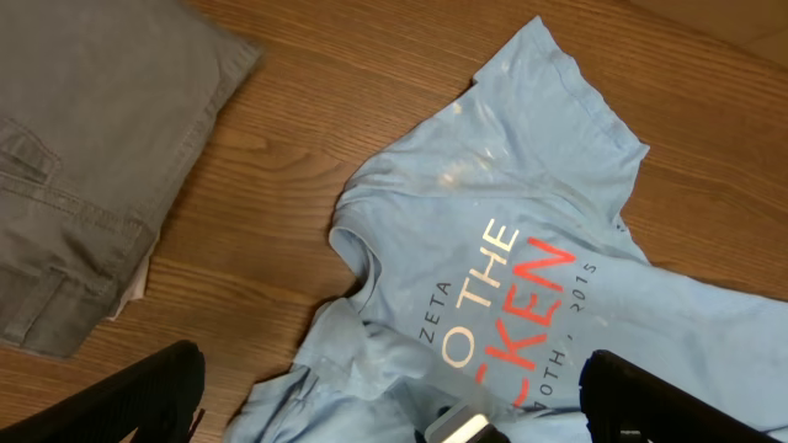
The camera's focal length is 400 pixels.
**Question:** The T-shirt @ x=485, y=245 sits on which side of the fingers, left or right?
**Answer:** Right

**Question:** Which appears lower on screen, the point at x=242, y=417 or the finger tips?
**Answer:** The point at x=242, y=417

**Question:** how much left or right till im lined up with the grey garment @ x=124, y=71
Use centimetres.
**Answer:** Left: 18.1 centimeters

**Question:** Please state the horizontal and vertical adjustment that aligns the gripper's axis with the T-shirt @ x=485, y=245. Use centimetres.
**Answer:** Right: 8.7 centimeters; down: 11.7 centimeters

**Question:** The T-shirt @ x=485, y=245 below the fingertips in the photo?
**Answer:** No

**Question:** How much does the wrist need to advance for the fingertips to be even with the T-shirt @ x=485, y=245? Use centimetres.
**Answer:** 26.6 centimeters

